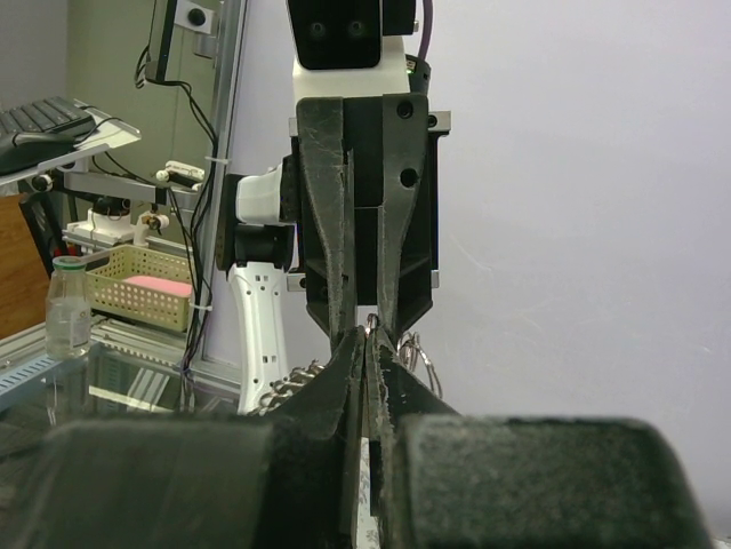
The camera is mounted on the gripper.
Can you measure the spot at pixel (419, 289) to the spot at pixel (120, 121) (millimetres)? Digits only.
581

What's the distance to the spot at pixel (663, 411) from the camera position (millimetres)? Digits only.
724

what depth is the spot at pixel (250, 98) at
Report lengths in millimetres. Digits only.
712

Is it the case that the spot at pixel (336, 184) is closer to the camera than the spot at pixel (120, 350)?
Yes

Estimate the distance that separates the spot at pixel (663, 411) and the spot at pixel (120, 350). Report lengths in millimetres. Digits only.
951

